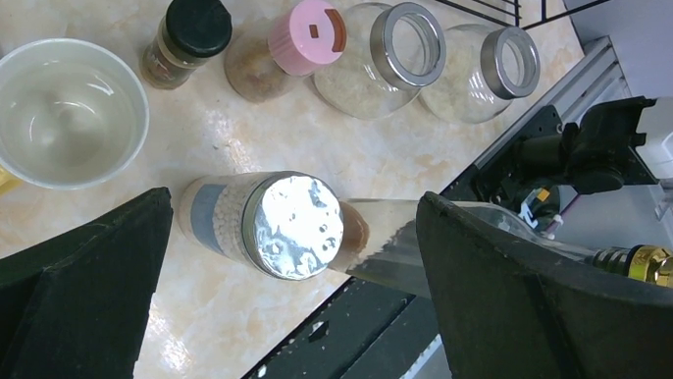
- If the silver-lidded jar at [260, 216] were packed so it is in the same image column as the yellow-handled ceramic cup, would that mean pushing it left?
Options: no | yes
- yes
- To get the yellow-handled ceramic cup sliding away from the small spice jar at [194, 28], which side of it do I hit, left or right, camera view?
Options: right | left
- right
- Sweeping a ruler's edge bottom-to-top across the picture, which object does it meet first, the yellow-handled ceramic cup or the silver-lidded jar at [260, 216]?
Options: the yellow-handled ceramic cup | the silver-lidded jar
- the silver-lidded jar
- Turn the image upside down: which of the small spice jar at [194, 28] or the yellow-handled ceramic cup would now appear higher?
Options: the yellow-handled ceramic cup | the small spice jar
- the yellow-handled ceramic cup
